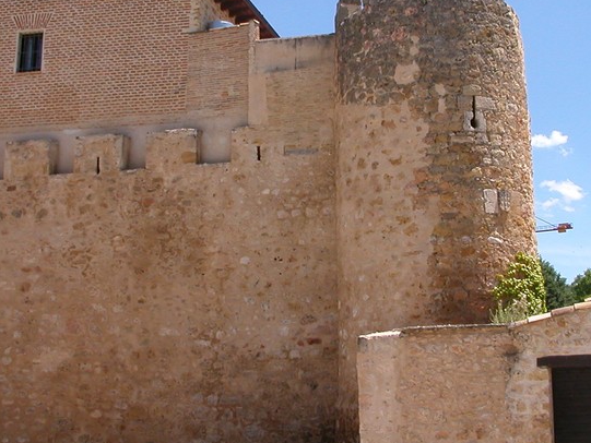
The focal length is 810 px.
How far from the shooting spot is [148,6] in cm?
1626

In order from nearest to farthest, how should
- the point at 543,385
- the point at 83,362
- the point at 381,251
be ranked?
the point at 543,385, the point at 381,251, the point at 83,362

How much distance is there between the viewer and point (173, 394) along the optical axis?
14.5 metres

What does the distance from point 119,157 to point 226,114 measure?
2223 mm

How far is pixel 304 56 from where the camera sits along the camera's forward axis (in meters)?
14.9

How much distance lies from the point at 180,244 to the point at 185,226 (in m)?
0.35

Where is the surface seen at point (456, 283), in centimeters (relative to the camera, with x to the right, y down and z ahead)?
(238, 91, 1197)

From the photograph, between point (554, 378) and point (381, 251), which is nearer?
point (554, 378)

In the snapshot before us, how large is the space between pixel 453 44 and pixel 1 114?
9.52 m

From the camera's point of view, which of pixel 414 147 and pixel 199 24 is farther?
pixel 199 24

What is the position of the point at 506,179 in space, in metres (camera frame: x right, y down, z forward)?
(3.27, -0.65, 12.48)

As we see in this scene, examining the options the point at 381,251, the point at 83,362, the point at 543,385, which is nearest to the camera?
the point at 543,385

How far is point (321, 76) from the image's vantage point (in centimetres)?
1475

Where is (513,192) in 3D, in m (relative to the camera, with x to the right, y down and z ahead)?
(3.41, -0.45, 12.55)

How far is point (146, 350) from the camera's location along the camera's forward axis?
14.8 metres

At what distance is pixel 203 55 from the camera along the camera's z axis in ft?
51.4

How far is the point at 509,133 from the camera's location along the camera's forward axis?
12702mm

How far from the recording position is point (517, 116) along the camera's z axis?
42.5 feet

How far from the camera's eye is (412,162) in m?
12.5

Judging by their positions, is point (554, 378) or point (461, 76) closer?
point (554, 378)

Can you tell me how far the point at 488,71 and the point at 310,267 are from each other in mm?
4470

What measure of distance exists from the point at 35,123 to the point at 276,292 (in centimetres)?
633

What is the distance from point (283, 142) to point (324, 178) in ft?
3.52
